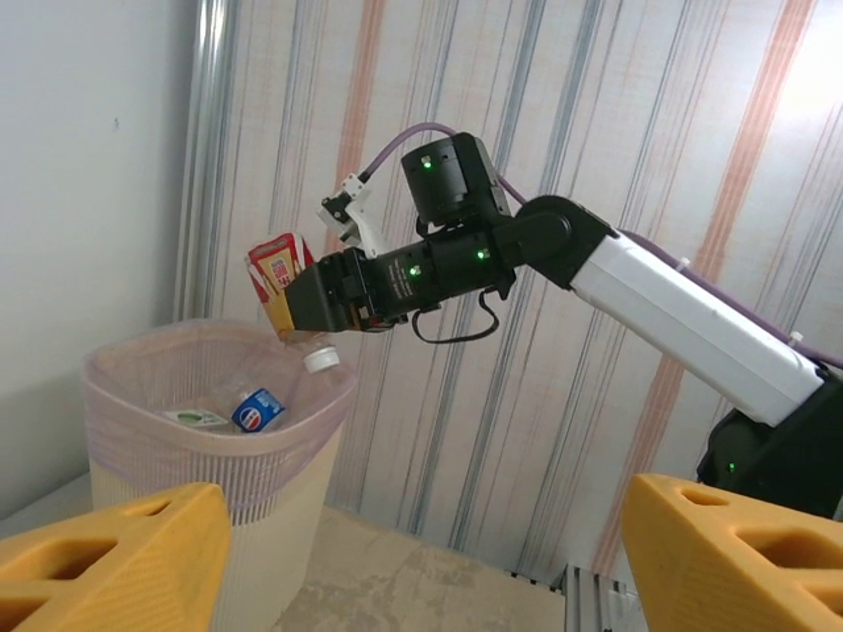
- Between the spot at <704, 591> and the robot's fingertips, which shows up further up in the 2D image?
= the robot's fingertips
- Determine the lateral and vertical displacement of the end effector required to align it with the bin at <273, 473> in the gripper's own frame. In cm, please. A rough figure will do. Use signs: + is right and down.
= -14, 27
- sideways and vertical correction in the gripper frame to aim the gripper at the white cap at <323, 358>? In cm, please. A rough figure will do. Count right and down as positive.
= -9, 18
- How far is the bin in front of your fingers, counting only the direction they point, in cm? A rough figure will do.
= 29
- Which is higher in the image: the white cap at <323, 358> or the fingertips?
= the white cap at <323, 358>
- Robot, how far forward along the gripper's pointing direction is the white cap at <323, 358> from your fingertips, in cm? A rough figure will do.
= 34
